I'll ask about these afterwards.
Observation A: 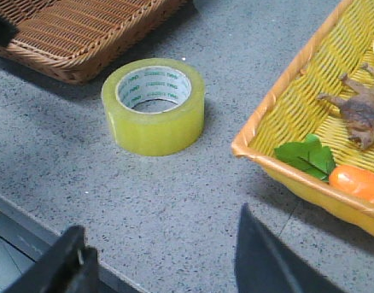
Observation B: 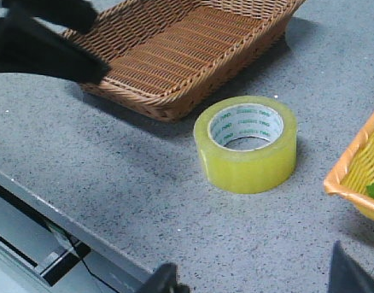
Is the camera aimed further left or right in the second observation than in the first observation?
left

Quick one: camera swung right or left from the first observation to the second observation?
left

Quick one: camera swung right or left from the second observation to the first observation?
right

